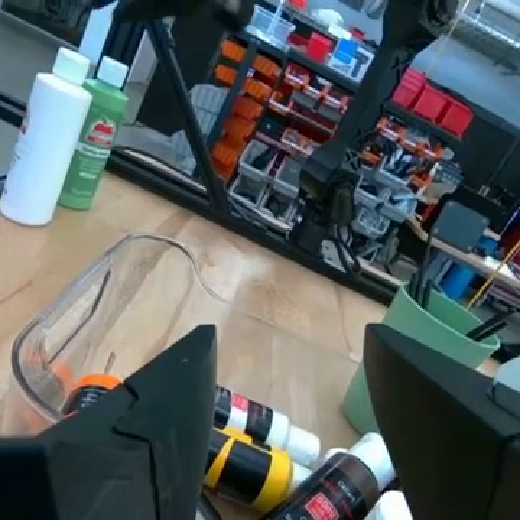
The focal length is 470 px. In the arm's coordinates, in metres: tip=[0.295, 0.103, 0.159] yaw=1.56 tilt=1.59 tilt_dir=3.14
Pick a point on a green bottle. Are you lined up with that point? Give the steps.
Green bottle: pixel (101, 137)
Spot straight below the gripper: below the image
Error right in the image ≈ -0.153 m
Error up in the image ≈ 0.407 m
Image right, in the arm's axes = (cos(yaw), sin(yaw)) = (cos(1.56), sin(1.56)) = (0.011, 1.000)
Image up, in the arm's axes = (-sin(yaw), cos(yaw)) = (-1.000, 0.011)
Move = error right · image right + error up · image up = -0.153 · (0.011, 1.000) + 0.407 · (-1.000, 0.011) = (-0.409, -0.149) m
Goal = tip + move = (0.295, 0.103) + (-0.409, -0.149) = (-0.114, -0.046) m
Length of the move = √((-0.409)² + (-0.149)²) = 0.435 m
Lined up (within 0.02 m)? 0.435 ≥ 0.02, so no
